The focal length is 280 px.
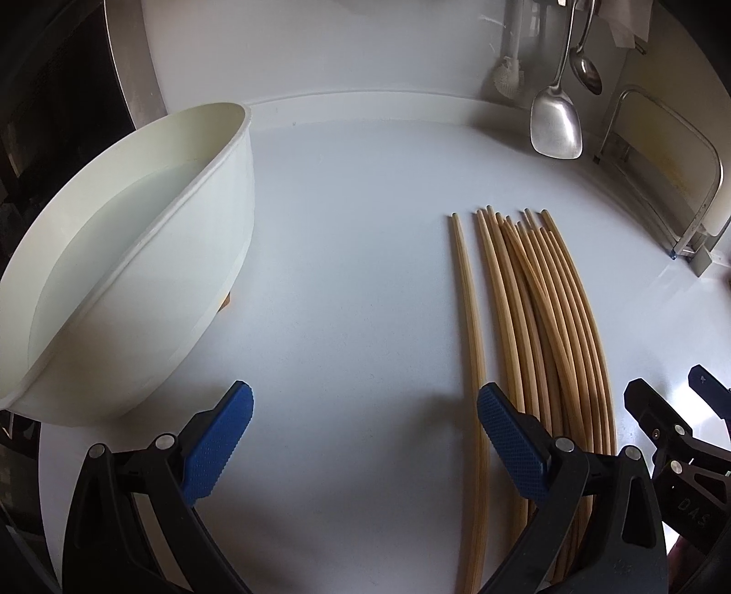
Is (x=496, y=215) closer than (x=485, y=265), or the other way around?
(x=485, y=265)

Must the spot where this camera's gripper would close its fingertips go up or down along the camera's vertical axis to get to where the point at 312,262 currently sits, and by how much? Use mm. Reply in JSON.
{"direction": "up", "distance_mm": 61}

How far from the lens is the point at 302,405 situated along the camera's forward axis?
120 millimetres

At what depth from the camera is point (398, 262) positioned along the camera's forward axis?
166mm

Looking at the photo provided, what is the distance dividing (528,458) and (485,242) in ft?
0.464

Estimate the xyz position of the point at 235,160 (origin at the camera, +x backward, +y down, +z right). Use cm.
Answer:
(-10.6, -6.6, -6.0)

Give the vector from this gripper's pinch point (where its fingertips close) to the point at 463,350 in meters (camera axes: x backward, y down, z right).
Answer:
(-0.003, -0.012, 0.049)

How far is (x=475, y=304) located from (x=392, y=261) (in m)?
0.055

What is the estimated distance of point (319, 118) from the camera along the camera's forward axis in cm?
30.2

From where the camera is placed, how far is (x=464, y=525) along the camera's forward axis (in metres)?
0.087

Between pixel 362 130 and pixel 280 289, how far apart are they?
0.768 feet

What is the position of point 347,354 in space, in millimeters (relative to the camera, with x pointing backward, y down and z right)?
(-134, 24, -9)

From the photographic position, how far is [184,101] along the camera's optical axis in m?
0.251

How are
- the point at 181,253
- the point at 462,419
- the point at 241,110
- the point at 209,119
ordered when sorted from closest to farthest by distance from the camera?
the point at 181,253 < the point at 462,419 < the point at 241,110 < the point at 209,119

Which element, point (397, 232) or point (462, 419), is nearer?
point (462, 419)

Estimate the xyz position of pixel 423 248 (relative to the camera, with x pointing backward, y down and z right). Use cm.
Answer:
(-17.2, -3.6, 3.6)

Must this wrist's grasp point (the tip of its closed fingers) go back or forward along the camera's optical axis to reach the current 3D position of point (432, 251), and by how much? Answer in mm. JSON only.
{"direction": "forward", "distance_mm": 40}

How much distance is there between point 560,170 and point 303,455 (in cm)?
38.2

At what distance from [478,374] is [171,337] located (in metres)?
0.143

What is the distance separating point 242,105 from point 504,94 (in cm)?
32.5

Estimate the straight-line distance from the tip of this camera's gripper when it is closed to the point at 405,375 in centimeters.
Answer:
1.9

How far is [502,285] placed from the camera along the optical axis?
15.1 centimetres

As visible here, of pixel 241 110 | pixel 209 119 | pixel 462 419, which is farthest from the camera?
pixel 209 119

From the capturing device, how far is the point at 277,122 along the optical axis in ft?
0.985

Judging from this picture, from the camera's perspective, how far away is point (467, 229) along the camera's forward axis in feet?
0.602

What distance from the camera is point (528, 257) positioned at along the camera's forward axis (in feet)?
0.541
